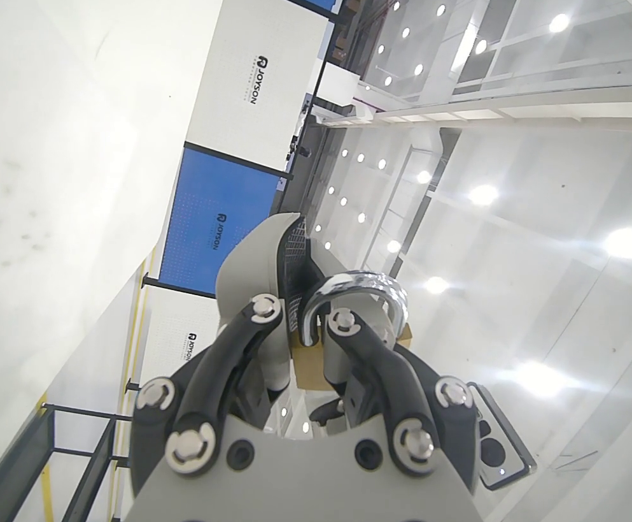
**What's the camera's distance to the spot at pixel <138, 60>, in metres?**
0.24 meters from the camera.

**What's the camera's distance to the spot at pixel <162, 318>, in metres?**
3.57 meters from the camera.

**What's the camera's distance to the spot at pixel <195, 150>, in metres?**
2.72 meters from the camera.

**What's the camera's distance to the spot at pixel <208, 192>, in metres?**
2.92 meters from the camera.

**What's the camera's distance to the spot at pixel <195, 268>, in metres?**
3.30 meters from the camera.

